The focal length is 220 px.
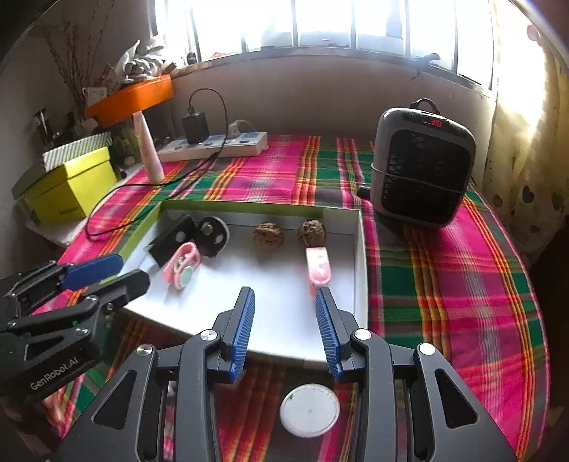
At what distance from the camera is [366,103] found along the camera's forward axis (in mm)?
427

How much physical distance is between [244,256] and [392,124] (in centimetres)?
20.1

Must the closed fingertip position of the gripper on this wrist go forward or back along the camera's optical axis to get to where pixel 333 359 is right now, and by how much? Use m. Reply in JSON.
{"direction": "back", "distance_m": 0.056}

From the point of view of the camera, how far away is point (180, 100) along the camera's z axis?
19.67 inches

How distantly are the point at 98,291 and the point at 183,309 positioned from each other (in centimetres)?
9.7

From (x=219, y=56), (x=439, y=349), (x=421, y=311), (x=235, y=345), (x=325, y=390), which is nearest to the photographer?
(x=235, y=345)

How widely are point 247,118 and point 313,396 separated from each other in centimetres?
60.0

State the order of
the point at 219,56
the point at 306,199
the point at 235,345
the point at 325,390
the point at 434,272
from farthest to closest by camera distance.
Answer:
the point at 219,56 → the point at 306,199 → the point at 434,272 → the point at 325,390 → the point at 235,345

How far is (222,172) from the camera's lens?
0.352m

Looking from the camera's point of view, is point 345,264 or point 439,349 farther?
point 345,264

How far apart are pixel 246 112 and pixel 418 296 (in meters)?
0.562

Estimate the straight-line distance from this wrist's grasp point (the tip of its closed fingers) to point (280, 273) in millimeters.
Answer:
74

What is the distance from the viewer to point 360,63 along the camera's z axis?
36.3 cm

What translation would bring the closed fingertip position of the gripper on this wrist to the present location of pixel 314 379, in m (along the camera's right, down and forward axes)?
(0.022, 0.066, 0.005)

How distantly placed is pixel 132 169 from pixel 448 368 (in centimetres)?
63.7

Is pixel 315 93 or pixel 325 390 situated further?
pixel 315 93

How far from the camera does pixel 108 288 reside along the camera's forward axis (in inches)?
3.81

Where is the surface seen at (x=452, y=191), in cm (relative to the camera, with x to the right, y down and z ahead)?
(17.9, -5.0, 17.7)

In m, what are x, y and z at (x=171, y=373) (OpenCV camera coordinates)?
(-0.042, 0.051, 0.063)

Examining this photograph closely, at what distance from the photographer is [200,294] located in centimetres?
19.1

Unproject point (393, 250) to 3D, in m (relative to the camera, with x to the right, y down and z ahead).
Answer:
(0.118, 0.012, 0.212)

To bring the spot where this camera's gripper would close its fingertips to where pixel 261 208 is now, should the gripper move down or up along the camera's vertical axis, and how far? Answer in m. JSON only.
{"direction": "up", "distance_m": 0.068}

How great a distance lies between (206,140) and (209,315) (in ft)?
1.269

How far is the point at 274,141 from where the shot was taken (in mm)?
443

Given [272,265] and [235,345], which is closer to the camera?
[235,345]

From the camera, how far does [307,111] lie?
0.476m

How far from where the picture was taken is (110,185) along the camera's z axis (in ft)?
1.284
